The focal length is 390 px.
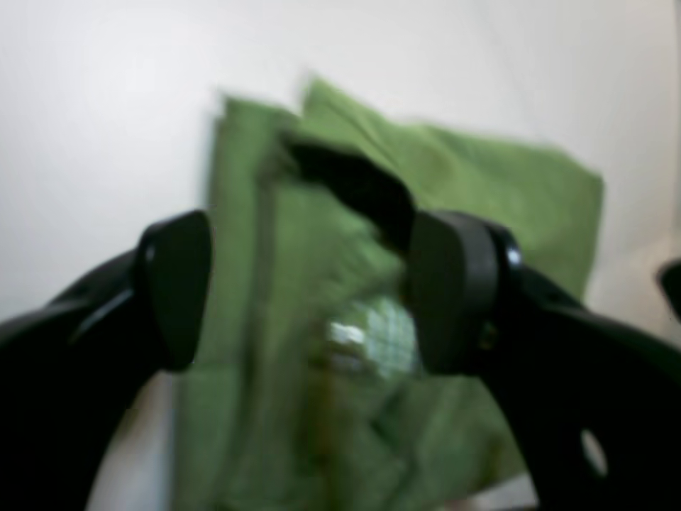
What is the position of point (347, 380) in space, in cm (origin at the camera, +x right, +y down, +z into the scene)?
(0.3, 5.5, 17.0)

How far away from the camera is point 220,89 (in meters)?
0.17

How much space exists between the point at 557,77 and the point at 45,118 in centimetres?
35.9

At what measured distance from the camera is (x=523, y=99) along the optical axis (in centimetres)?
29.8

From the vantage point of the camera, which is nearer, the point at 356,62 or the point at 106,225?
the point at 106,225

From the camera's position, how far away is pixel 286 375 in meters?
0.17

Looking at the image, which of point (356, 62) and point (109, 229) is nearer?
point (109, 229)

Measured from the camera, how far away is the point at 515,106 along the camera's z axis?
291mm

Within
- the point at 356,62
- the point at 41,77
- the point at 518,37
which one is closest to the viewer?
the point at 41,77

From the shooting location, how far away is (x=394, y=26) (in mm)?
230

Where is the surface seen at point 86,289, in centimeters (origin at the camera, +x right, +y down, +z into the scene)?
(-4.9, 0.7, 7.1)

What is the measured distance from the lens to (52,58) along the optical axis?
13.6cm

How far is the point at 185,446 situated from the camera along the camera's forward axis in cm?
14.7

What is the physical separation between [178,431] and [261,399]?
3.5 centimetres

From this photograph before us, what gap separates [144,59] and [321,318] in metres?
0.13

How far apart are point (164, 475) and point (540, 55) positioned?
1.235 ft

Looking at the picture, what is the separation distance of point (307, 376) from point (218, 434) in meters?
0.04

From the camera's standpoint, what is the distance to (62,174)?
0.441 feet

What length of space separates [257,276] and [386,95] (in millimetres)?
132

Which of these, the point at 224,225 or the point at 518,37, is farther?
the point at 518,37

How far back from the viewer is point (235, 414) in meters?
0.16

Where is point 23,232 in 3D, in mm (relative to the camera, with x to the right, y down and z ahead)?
(-111, -8, 127)

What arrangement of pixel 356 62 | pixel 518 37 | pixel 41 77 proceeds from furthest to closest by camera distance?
1. pixel 518 37
2. pixel 356 62
3. pixel 41 77
